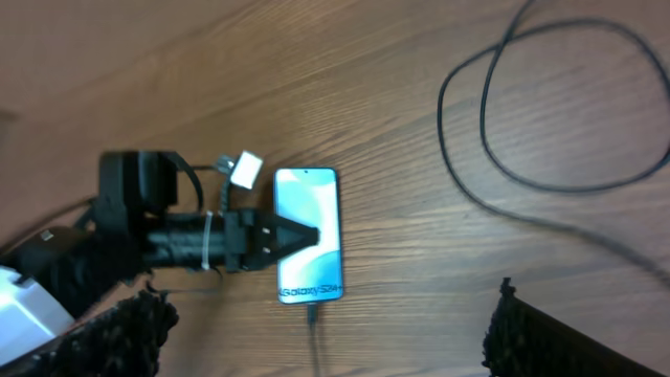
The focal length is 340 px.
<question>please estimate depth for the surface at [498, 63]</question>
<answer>Approximately 37.5 centimeters</answer>
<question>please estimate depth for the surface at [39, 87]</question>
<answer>Approximately 69.9 centimeters</answer>
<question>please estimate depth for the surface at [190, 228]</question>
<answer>Approximately 35.0 centimeters</answer>
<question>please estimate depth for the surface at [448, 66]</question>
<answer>Approximately 39.8 centimeters</answer>
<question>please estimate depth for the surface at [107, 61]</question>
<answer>Approximately 64.1 centimeters</answer>
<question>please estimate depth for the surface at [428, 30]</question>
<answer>Approximately 41.5 centimeters</answer>
